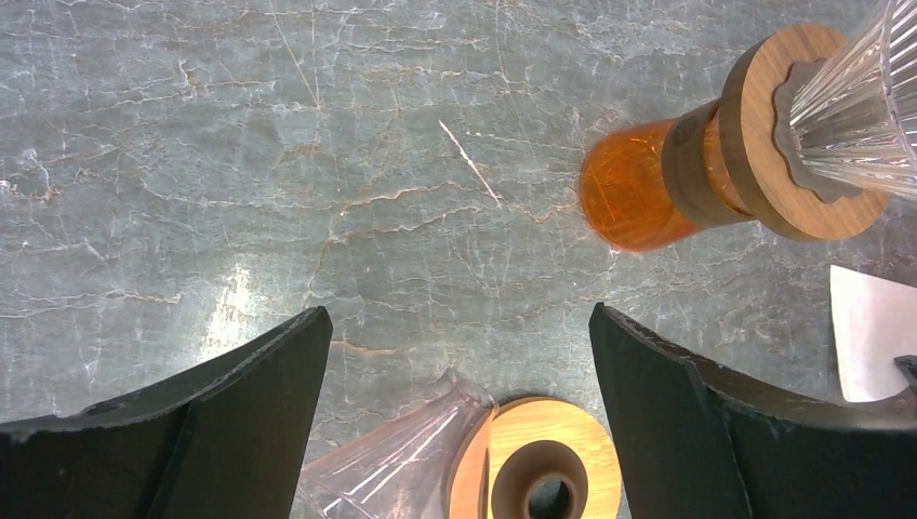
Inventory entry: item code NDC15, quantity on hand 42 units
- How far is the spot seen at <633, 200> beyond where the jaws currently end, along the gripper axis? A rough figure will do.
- 13 cm.
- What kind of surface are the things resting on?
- A grey, veined, marble-like surface
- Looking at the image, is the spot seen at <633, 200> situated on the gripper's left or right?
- Right.
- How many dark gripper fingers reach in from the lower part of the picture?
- There are two dark gripper fingers.
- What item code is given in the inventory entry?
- NDC15
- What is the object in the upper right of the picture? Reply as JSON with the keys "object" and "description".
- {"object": "glass vessel", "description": "orange glass at one end, a round wooden collar, and clear ribbed glass at the other end"}
